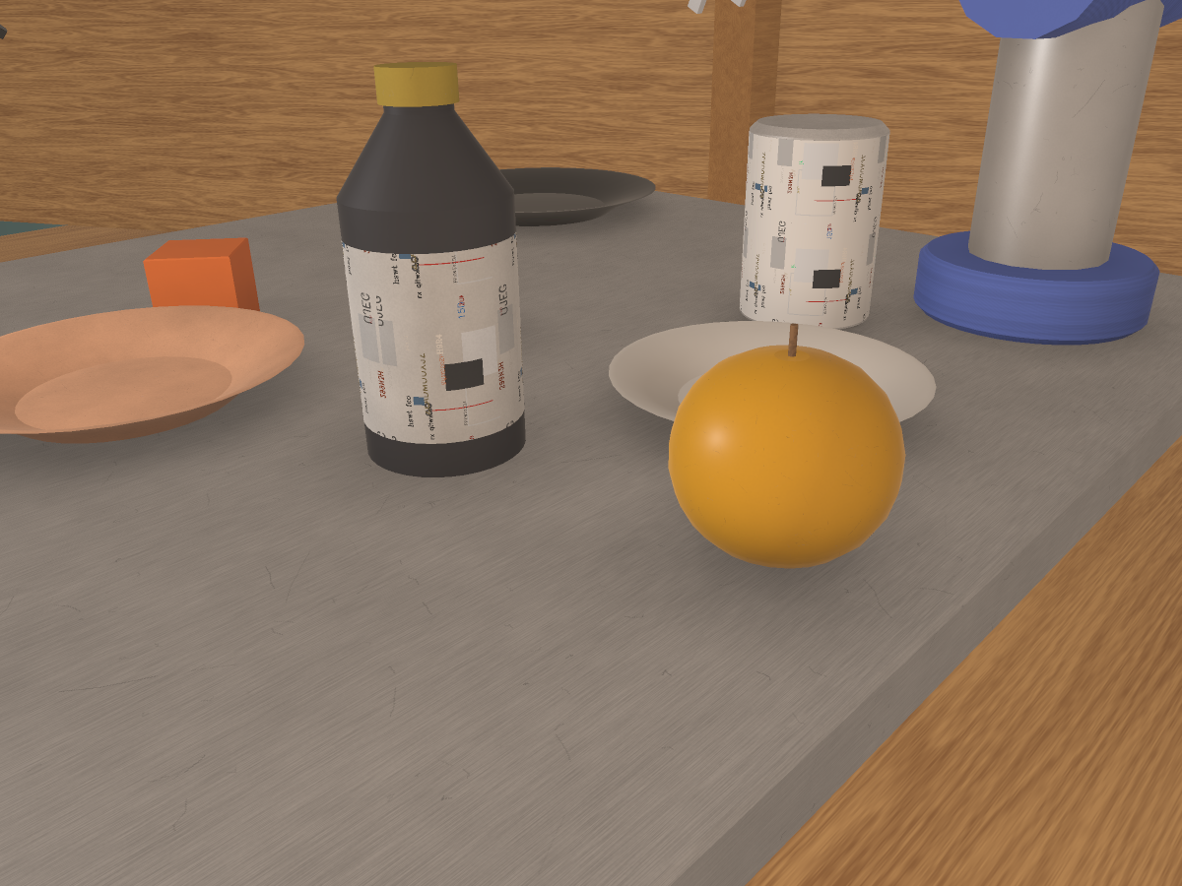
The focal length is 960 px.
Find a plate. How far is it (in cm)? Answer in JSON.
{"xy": [136, 370], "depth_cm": 48.8}
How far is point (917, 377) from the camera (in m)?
0.433
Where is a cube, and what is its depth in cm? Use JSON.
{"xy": [202, 274], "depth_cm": 53.0}
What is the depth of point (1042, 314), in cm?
50.7
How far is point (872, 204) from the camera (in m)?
0.511
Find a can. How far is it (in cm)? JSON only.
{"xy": [812, 219], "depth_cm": 50.5}
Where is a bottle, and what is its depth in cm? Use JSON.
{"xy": [432, 284], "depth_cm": 35.2}
